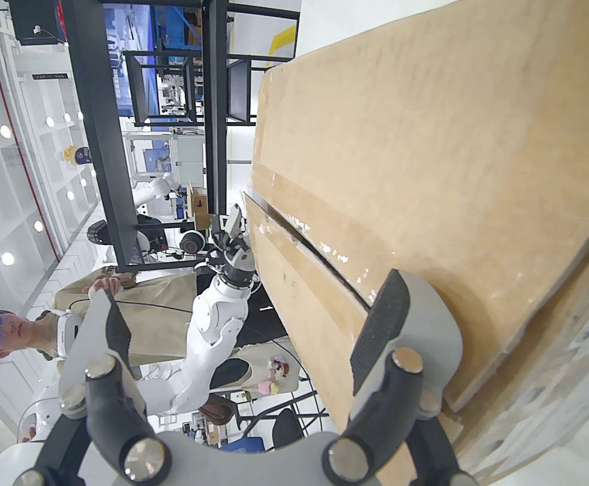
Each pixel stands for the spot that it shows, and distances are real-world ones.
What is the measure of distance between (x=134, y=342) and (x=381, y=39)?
3.348ft

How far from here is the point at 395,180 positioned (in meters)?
0.125

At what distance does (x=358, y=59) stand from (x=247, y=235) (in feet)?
1.119

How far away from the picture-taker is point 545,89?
0.239 feet

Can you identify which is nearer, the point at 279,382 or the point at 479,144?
the point at 479,144

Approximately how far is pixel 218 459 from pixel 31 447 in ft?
1.953

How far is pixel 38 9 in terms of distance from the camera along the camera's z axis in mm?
2490

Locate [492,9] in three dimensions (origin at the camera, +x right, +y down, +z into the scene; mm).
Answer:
(60, -71, 84)

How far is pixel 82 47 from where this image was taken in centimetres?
58.2

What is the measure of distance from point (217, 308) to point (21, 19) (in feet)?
14.067

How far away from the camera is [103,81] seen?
72.6cm

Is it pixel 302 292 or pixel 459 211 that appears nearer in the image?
pixel 459 211

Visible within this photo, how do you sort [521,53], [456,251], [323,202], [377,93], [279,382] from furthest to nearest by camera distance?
[279,382] > [323,202] > [377,93] > [456,251] > [521,53]

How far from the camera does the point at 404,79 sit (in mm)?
122

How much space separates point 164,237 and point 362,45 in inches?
58.76

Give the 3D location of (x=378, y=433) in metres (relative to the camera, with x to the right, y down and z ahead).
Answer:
(0.019, 0.043, 0.060)

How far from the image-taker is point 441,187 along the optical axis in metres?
0.105

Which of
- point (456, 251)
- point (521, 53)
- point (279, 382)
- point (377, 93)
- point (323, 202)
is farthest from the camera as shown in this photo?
point (279, 382)

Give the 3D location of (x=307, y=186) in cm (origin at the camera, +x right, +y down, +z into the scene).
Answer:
(0.9, -3.9, 19.9)

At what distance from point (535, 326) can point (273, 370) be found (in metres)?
1.315

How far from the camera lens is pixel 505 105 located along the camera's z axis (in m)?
0.083

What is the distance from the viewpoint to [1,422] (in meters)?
2.757

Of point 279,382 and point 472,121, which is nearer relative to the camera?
point 472,121
